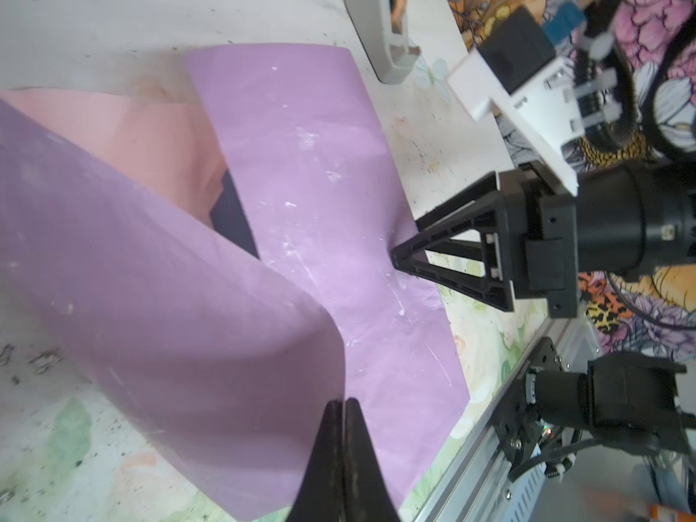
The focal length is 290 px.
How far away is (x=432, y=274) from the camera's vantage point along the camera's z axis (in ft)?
0.665

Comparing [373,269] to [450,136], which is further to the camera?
[450,136]

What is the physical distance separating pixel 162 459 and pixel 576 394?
16.73 inches

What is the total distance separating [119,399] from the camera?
0.163m

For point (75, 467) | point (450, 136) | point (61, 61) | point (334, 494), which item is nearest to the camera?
point (334, 494)

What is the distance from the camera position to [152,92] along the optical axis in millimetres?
212

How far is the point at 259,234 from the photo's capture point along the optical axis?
15.4cm

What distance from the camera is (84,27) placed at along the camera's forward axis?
0.195 metres

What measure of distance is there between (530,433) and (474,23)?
69.9 centimetres

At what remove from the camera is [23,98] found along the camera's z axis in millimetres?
164

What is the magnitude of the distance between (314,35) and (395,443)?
37.3cm

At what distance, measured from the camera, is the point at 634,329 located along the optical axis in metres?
0.576

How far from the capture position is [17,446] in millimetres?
144

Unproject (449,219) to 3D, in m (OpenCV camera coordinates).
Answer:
(0.063, -0.024, 0.183)

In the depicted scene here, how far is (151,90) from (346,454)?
0.850 feet

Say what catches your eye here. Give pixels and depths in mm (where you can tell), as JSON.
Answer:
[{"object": "grey tape dispenser", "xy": [388, 40], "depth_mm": 353}, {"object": "gift box", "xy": [232, 216]}]

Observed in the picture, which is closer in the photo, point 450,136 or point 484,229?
point 484,229

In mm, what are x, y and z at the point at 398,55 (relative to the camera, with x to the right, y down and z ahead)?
(61, -235, 353)
